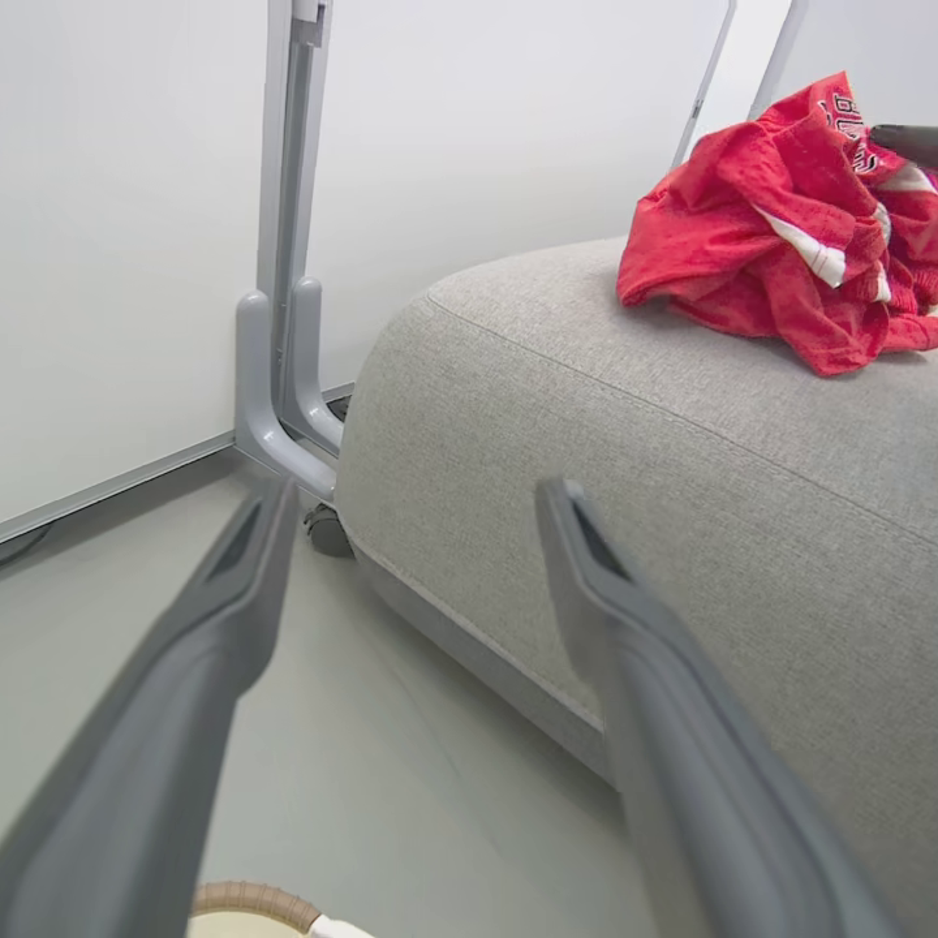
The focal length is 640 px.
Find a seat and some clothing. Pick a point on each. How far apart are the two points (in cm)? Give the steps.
Seat: pixel (777, 547), depth ≈ 32.9 cm
Clothing: pixel (777, 235), depth ≈ 37.4 cm
Gap across the image ≈ 18.1 cm
Depth gap = 37.4 − 32.9 = 4.5 cm
Straight-line distance = √(gap across the image² + depth gap²) = √(18.1² + 4.5²) = 18.7 cm
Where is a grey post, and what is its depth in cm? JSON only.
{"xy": [288, 262], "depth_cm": 68.6}
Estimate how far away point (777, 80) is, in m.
1.231
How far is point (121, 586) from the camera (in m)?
0.615
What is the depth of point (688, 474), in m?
0.354
